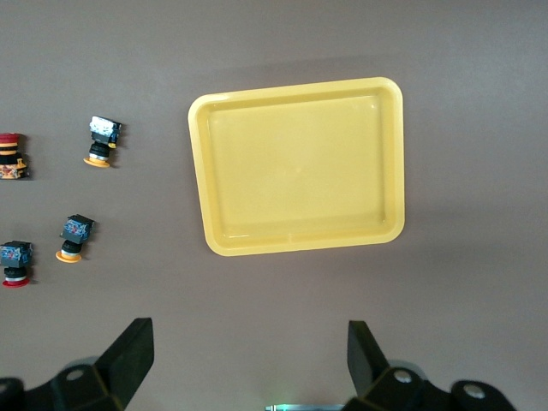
Input: Tell me whether the jaws would still fall short of the yellow tray located at (300, 91) once pushed 200 mm along their axis.
Output: Yes
Input: Compared with the jaws, is the yellow tray located at (300, 91) on the left or the right?
Output: Right
Input: What's the vertical misalignment between the gripper heading and the yellow tray located at (300, 91), seen in the wrist cam?
Output: Up by 196 mm
